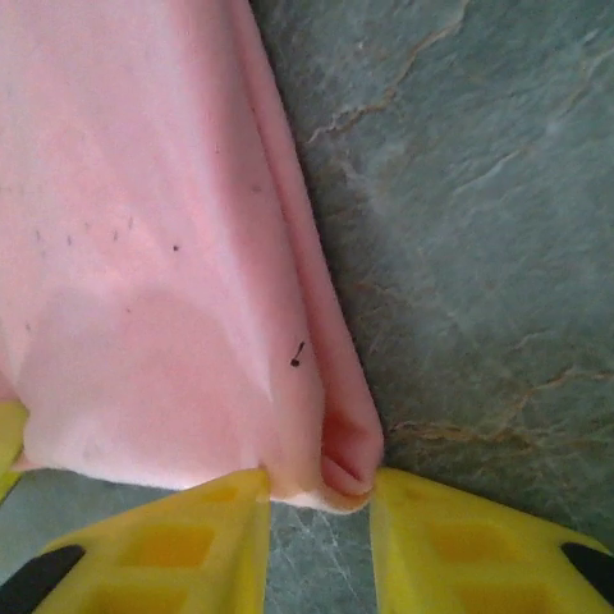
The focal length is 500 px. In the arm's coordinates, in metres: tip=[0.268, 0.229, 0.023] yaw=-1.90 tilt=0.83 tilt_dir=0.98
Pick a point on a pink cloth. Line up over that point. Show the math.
Pink cloth: pixel (149, 287)
Where the gripper would land: (319, 491)
Error right in the picture ~ -0.053 m
Error up in the picture ~ 0.032 m
Picture right, in the arm's axes = (cos(yaw), sin(yaw)) = (cos(-1.90), sin(-1.90)) = (-0.323, -0.946)
Picture up, in the arm's axes = (-sin(yaw), cos(yaw)) = (0.946, -0.323)
Move = error right * picture right + error up * picture up = -0.053 * (-0.323, -0.946) + 0.032 * (0.946, -0.323) = (0.047, 0.040) m
Target = tip + move = (0.268, 0.229) + (0.047, 0.040) = (0.315, 0.269) m
Length of the move = sqrt(0.047**2 + 0.040**2) = 0.062 m
Already lined up (within 0.02 m)? 0.062 >= 0.02, so no
